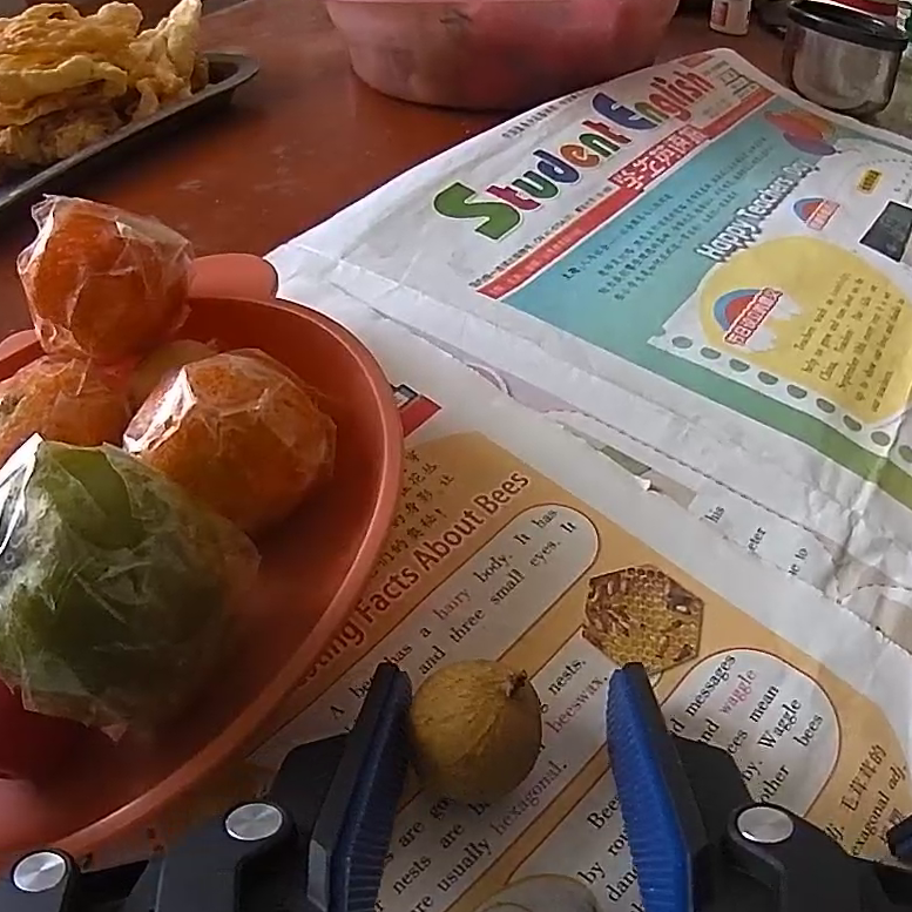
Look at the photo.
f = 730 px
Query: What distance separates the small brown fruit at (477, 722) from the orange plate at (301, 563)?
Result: ~5.1 centimeters
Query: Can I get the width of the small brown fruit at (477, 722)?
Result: ~2.0 centimeters
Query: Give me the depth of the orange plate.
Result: ~13.6 centimeters
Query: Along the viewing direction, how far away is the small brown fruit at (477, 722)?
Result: ~10.7 centimeters
